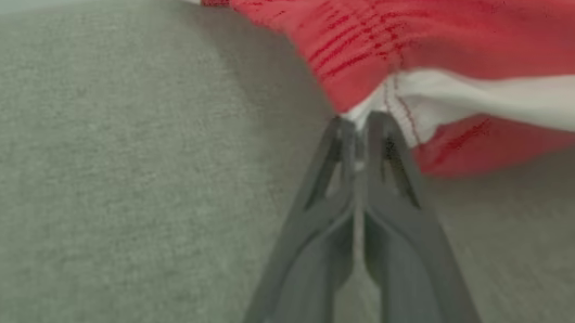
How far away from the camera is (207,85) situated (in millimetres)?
198

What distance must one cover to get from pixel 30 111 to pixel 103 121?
2.7 centimetres

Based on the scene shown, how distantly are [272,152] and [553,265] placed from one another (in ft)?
0.285

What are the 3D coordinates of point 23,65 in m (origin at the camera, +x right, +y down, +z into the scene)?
(-0.100, -0.037, 0.211)

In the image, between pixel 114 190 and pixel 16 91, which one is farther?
pixel 16 91

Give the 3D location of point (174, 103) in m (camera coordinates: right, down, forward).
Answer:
(-0.039, -0.020, 0.189)

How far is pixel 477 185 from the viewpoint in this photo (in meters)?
0.155

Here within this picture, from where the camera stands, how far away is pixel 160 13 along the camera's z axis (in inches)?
9.79

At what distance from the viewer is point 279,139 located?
6.79 inches

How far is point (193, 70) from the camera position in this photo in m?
0.207

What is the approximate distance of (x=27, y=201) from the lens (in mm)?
155

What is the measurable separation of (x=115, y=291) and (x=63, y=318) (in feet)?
0.039

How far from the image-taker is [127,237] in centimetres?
14.4

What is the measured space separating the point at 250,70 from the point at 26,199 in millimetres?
88

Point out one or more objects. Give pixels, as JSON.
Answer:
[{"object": "elastic", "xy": [363, 119]}]

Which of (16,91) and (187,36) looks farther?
(187,36)

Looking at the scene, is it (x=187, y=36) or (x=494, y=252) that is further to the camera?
(x=187, y=36)

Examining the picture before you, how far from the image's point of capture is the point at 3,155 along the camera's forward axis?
0.170 meters
